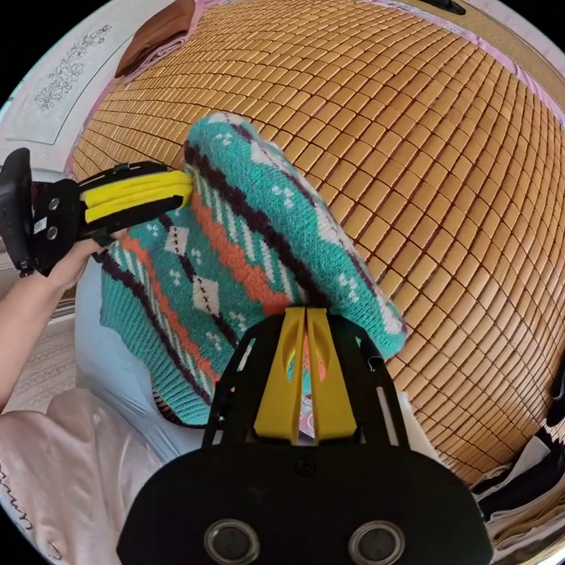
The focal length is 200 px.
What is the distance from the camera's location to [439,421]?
0.19 metres

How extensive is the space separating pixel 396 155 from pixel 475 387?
0.33m

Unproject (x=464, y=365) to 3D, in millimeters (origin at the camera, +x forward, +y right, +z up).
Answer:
(178, 233, -100)

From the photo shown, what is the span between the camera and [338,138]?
0.21 meters

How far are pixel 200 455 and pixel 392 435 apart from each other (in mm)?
61

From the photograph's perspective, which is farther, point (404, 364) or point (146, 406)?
point (146, 406)

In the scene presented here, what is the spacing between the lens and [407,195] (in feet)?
0.64

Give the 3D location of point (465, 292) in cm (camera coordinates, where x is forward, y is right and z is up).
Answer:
(17.8, 21.4, -0.5)

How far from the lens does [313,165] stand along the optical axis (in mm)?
225

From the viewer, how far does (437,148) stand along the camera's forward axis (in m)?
0.18

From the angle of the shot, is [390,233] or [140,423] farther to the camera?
[140,423]

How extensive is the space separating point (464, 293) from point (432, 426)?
199mm

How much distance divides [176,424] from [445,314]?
0.52m

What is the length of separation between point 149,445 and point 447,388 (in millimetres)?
509

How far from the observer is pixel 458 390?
17.9cm

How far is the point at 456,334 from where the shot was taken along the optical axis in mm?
182

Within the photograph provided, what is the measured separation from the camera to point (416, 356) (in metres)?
0.20

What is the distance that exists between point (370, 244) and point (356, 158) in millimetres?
107

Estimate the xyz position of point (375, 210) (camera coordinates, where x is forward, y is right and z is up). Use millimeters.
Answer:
(207, 102, 84)

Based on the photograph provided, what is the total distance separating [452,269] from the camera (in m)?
0.18

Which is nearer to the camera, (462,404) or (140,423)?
(462,404)
